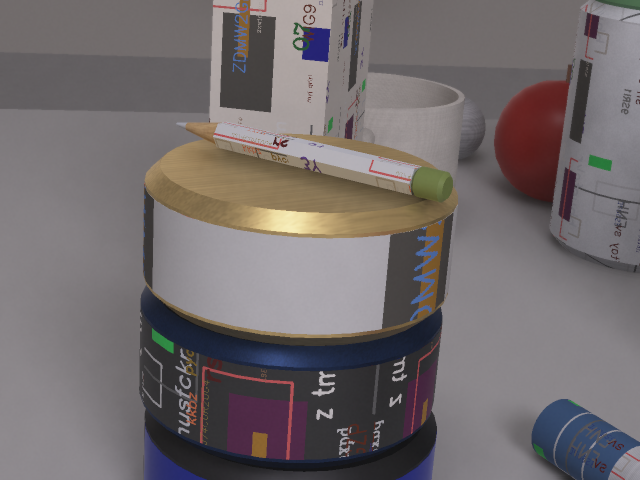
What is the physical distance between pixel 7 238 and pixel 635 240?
0.304 m

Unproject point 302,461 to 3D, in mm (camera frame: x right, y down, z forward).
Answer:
(-4, 57, 285)

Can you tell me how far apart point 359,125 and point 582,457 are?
17.2cm

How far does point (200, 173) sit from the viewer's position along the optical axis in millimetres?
292

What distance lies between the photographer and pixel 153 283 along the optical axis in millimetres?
292

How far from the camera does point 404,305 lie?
28.1cm

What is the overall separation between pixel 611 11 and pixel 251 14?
0.227 m

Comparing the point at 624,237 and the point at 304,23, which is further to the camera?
the point at 624,237

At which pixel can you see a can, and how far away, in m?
(292,247), 0.266 m

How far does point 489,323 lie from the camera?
479mm

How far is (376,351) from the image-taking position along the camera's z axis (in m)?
0.284

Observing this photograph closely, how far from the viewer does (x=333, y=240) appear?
0.266 meters

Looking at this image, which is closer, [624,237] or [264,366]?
[264,366]

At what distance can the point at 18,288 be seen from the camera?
1.581ft

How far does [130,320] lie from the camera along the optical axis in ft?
1.502

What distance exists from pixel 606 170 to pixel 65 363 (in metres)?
0.275

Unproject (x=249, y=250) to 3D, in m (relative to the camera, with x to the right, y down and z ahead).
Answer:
(-0.017, 0.003, 0.268)

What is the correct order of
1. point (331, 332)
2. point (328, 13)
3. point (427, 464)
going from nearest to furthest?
1. point (331, 332)
2. point (427, 464)
3. point (328, 13)
